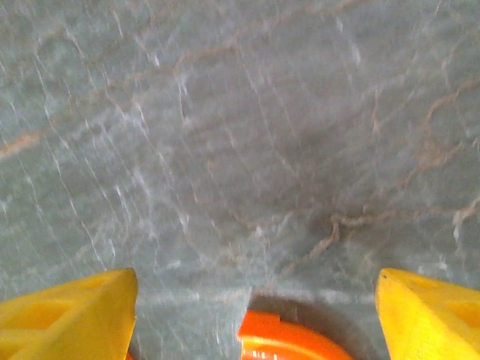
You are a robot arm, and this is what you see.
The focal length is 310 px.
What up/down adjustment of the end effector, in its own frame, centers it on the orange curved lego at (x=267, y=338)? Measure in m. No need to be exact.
0.04 down
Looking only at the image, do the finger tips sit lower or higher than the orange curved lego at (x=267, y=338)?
higher
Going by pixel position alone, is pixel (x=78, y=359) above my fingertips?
no
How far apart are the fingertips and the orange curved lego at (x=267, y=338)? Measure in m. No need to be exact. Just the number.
0.05
